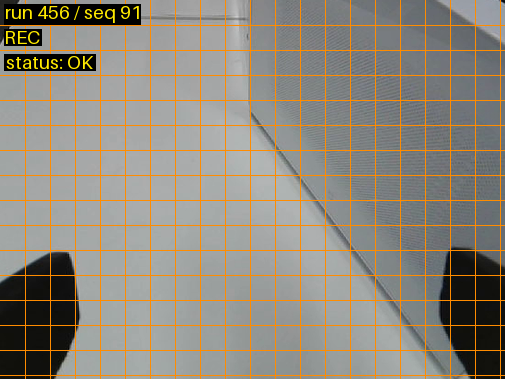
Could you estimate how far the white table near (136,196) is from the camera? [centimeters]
about 50.6 cm

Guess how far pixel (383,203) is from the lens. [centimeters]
about 39.4 cm

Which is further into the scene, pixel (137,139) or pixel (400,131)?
pixel (137,139)

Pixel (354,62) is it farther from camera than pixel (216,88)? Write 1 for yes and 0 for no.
0

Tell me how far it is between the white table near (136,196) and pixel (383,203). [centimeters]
about 22.6 cm

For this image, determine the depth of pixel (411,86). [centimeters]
about 32.5 cm

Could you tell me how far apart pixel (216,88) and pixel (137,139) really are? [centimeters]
about 12.1 cm

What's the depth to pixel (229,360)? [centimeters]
about 39.3 cm

